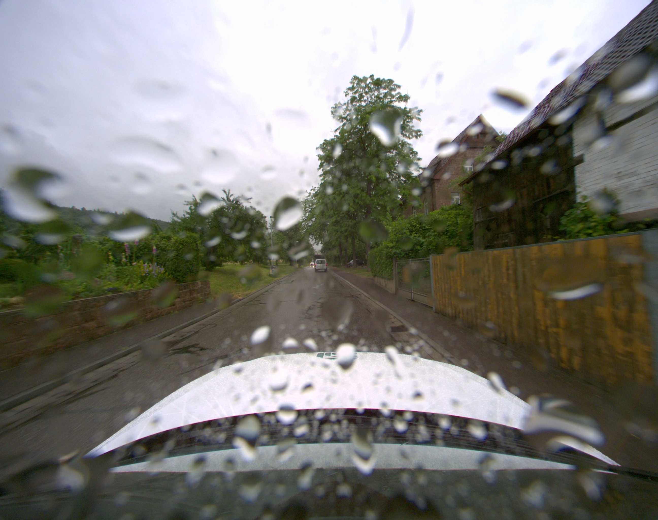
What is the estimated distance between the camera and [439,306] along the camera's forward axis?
6.35 metres

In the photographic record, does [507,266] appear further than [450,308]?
No

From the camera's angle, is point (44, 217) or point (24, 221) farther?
point (44, 217)

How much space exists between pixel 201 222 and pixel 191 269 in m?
7.02

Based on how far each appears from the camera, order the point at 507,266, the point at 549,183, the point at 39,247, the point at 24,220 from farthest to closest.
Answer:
the point at 24,220 → the point at 39,247 → the point at 549,183 → the point at 507,266

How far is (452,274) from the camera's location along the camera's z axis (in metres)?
5.68

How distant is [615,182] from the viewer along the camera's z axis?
489 centimetres

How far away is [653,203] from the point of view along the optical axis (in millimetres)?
4324

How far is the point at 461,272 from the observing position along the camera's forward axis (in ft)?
17.4

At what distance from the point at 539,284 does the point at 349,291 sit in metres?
9.19

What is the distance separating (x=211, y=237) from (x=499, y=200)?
18.0 meters

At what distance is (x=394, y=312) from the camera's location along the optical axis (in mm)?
6981

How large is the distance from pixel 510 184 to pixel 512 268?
17.8ft

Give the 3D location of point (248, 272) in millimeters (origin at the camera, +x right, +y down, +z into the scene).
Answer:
(-7851, 1266, 22755)

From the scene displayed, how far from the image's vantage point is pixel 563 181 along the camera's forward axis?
19.7ft

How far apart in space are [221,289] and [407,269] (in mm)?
9728

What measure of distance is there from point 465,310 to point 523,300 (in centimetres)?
161

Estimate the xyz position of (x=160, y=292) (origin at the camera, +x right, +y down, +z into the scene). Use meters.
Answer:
(-5.42, 1.06, 7.71)

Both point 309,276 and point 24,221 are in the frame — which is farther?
point 309,276

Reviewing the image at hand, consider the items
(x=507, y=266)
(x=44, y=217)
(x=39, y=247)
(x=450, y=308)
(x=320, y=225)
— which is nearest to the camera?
(x=507, y=266)

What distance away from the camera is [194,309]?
8.42 m

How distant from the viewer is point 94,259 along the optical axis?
26.1 ft

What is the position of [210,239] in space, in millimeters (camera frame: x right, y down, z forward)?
(-8936, -1360, 17936)
